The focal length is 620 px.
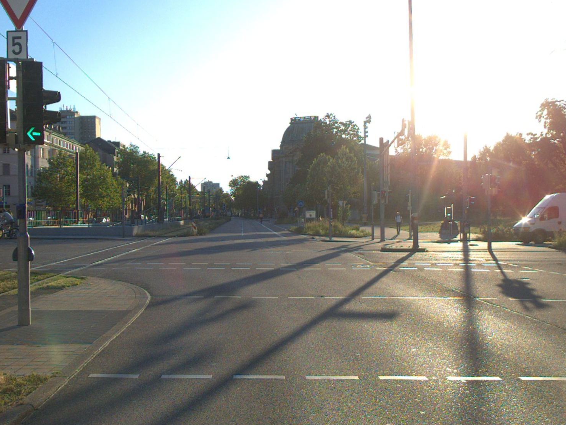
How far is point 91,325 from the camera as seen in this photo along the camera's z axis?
8.52 metres

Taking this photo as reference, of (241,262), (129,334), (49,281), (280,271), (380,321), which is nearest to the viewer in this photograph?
(129,334)

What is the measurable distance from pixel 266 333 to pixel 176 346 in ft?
4.33

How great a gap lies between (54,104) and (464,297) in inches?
318

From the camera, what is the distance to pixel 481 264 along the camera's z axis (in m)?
19.6

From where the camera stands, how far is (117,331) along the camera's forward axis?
816cm

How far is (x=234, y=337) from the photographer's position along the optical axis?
7840 millimetres

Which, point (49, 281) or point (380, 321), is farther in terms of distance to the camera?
point (49, 281)

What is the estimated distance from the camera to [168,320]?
9170mm

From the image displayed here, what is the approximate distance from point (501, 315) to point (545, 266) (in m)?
10.4

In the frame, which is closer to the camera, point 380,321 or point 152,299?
point 380,321

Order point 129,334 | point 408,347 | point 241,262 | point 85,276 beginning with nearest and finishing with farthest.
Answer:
1. point 408,347
2. point 129,334
3. point 85,276
4. point 241,262

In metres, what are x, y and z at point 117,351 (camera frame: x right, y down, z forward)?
(-1.87, 1.49, 6.95)

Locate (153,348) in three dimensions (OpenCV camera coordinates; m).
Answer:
(-1.49, 1.50, 7.13)

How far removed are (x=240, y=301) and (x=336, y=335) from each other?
348cm

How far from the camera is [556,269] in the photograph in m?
18.6

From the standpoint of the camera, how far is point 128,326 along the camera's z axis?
27.8 ft

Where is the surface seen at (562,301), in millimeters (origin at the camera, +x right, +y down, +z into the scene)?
(5219, 1581, 11806)

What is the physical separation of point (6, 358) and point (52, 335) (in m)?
1.23

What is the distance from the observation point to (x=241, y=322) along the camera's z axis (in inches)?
356

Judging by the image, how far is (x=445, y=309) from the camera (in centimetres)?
1042

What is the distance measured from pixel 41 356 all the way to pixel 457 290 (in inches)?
351

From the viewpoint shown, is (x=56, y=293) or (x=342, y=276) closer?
(x=56, y=293)
